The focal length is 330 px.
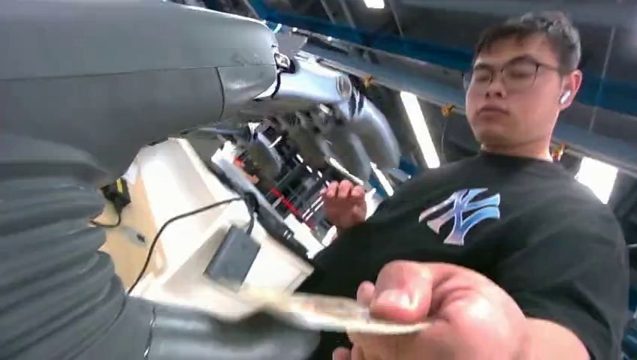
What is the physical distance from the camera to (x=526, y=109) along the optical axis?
49.5 cm

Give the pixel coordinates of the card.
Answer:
(338,313)

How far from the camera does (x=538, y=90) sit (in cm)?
48.3

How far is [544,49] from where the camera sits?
467 mm
